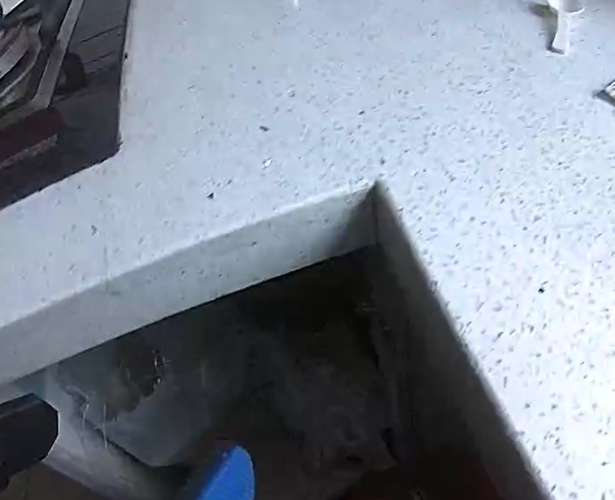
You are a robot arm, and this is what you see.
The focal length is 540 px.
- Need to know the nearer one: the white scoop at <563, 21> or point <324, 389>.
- The nearer one is the white scoop at <563, 21>.
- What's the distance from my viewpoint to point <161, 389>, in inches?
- 18.8 in, roughly.
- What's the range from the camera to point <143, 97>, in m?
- 0.339 m from the camera.
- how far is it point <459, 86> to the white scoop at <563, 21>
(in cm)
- They're about 11.6 cm apart.
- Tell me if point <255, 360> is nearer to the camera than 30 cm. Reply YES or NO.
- NO
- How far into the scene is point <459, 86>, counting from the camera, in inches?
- Roughly 11.5 in from the viewpoint.
